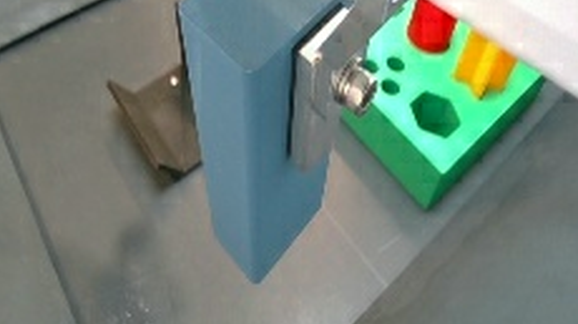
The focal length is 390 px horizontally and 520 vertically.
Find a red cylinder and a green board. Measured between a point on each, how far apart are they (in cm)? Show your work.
Red cylinder: pixel (430, 28), depth ≈ 44.5 cm
Green board: pixel (413, 121), depth ≈ 40.9 cm
Gap across the image ≈ 9.1 cm
Depth gap = 44.5 - 40.9 = 3.6 cm
Straight-line distance = √(gap across the image² + depth gap²) = √(9.1² + 3.6²) = 9.8 cm
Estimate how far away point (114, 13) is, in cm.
57.5
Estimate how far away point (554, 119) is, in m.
0.457
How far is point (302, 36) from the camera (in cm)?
10.8
